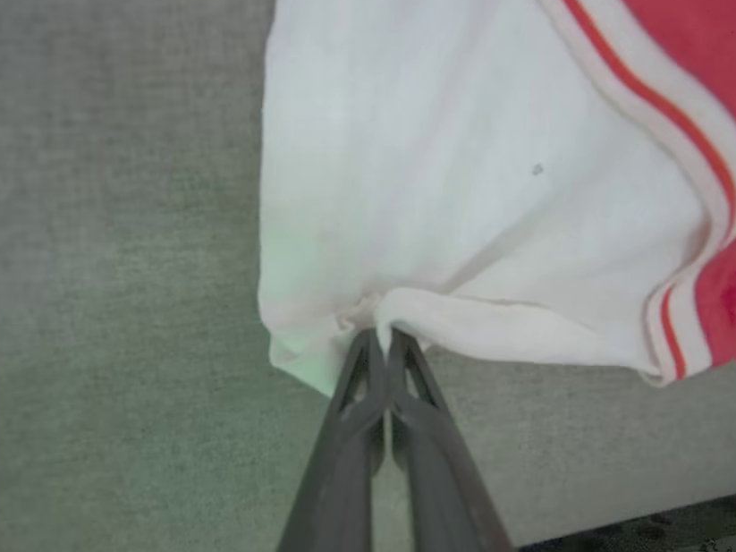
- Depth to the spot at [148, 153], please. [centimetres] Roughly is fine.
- approximately 12 cm
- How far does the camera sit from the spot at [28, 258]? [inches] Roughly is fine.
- approximately 5 in
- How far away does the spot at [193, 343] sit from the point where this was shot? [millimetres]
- approximately 131 mm
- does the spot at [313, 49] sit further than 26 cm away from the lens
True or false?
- false
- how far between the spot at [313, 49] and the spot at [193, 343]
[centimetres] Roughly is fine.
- approximately 9 cm
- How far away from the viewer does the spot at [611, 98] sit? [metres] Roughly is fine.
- approximately 0.13 m
